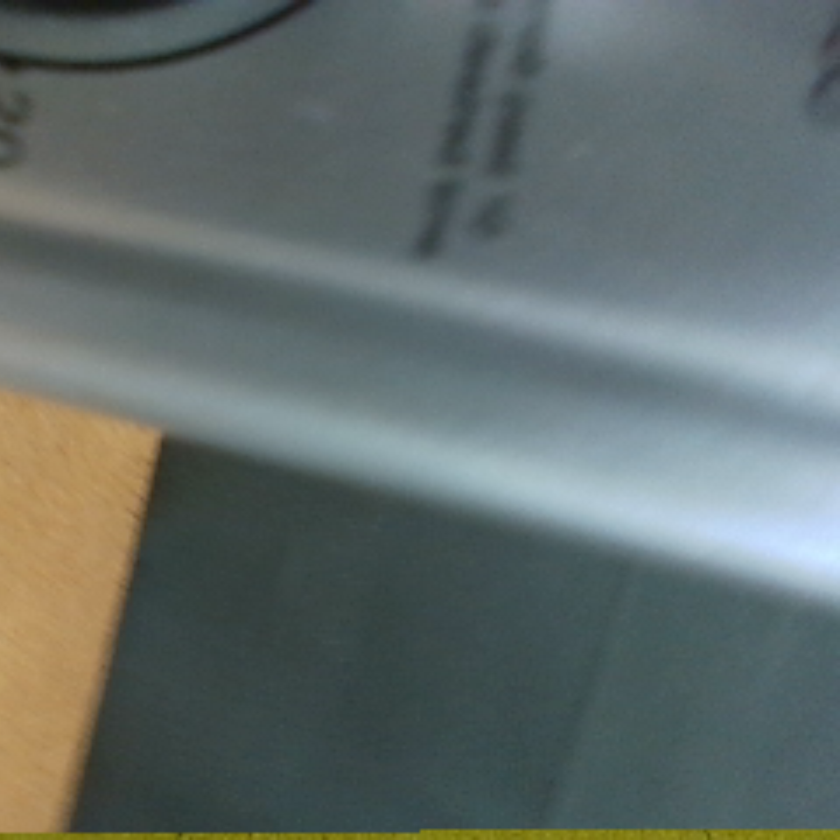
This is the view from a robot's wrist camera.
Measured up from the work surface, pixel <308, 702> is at 8.8 cm.
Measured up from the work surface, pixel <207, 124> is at 12.7 cm.
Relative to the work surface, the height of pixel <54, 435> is 0.0 cm.
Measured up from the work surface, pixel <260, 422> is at 13.3 cm.
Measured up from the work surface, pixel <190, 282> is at 12.8 cm.
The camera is 14.7 cm above the work surface.
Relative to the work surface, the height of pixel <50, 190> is 11.9 cm.
